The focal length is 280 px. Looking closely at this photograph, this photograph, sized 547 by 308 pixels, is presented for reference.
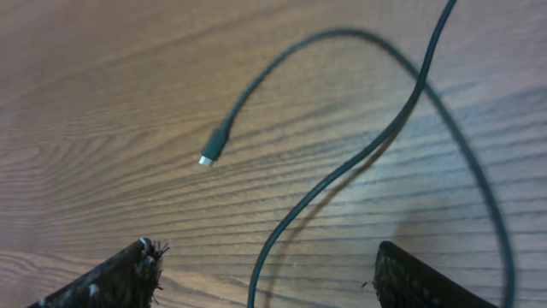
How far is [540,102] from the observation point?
146 millimetres

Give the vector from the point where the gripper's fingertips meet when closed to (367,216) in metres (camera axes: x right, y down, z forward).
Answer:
(0.059, 0.004, 0.076)

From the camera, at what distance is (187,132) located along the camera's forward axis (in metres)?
0.24

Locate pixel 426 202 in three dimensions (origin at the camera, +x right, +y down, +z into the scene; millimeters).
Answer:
(90, 29, 159)

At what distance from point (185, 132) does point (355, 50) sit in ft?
0.51

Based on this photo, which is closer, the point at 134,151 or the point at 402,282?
the point at 402,282

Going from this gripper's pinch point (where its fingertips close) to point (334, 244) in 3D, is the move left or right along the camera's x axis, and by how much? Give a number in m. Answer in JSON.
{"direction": "right", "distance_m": 0.040}

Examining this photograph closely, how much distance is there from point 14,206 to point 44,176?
0.06m

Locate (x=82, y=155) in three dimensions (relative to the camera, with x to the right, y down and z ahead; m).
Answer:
(-0.206, 0.003, 0.301)

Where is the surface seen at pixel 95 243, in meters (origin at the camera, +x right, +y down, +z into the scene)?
(-0.170, 0.088, 0.265)

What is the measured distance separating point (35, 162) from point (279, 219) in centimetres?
33.2

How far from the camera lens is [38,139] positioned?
13.57 inches

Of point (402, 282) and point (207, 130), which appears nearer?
point (402, 282)

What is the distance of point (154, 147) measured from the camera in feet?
0.85

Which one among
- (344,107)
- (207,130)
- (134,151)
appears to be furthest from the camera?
(134,151)

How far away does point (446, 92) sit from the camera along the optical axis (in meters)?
0.17

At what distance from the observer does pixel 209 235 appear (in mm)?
214

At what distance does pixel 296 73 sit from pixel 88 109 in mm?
250

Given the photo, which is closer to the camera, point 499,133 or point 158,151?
point 499,133

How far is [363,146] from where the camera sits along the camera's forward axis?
0.589ft

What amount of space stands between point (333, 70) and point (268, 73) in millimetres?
52

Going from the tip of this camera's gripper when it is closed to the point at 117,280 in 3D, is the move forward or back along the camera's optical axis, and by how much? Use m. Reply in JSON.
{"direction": "back", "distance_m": 0.028}

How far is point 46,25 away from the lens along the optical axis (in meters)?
0.40

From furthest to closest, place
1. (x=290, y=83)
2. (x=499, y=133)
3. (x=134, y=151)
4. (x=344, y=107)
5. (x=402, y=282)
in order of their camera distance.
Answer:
(x=134, y=151) > (x=290, y=83) > (x=344, y=107) > (x=499, y=133) > (x=402, y=282)

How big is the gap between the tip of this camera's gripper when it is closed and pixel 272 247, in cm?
10.1

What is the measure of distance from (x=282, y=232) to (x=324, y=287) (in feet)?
0.14

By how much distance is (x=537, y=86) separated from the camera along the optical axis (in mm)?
148
